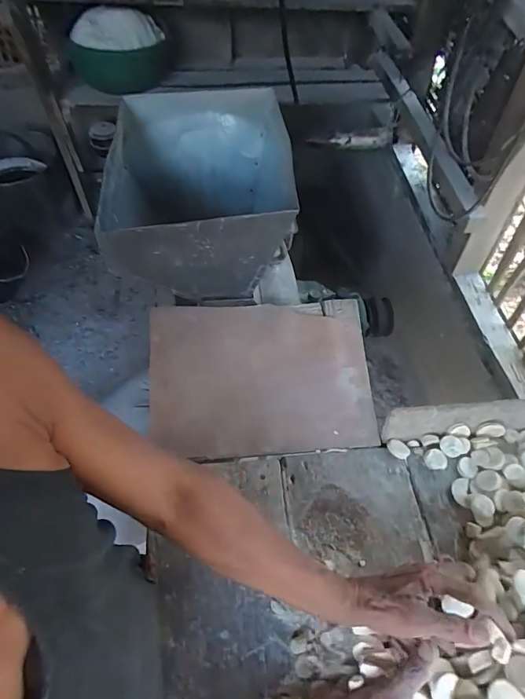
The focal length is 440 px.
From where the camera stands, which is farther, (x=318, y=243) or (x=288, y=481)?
(x=318, y=243)

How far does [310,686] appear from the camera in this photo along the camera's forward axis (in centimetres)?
44.9

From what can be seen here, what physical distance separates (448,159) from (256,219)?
3.112 ft

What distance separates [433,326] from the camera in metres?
1.618

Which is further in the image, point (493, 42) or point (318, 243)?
point (318, 243)

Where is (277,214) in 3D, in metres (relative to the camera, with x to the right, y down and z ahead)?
(0.016, -0.140, 0.454)

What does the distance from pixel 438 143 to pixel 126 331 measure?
4.210 ft

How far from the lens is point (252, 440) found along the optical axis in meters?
0.601

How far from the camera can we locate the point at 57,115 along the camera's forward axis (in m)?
1.854

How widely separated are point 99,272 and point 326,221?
3.415 feet

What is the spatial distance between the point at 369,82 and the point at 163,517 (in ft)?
6.786

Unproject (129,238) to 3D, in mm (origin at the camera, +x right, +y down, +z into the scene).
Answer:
(-147, -122, 480)

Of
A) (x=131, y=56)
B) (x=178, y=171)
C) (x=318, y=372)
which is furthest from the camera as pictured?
(x=131, y=56)

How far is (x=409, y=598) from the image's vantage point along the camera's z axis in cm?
41.9

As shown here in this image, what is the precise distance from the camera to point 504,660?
1.286 feet

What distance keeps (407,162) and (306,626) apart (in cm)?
156.9

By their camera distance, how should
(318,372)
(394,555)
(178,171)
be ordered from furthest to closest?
(178,171)
(318,372)
(394,555)

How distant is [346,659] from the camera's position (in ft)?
1.485

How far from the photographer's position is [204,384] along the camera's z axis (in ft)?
2.018

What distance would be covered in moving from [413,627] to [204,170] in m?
0.662

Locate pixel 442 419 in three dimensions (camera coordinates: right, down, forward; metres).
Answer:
(0.248, 0.097, 0.601)

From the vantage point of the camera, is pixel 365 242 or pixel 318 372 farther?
pixel 365 242

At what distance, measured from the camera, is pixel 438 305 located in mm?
1628
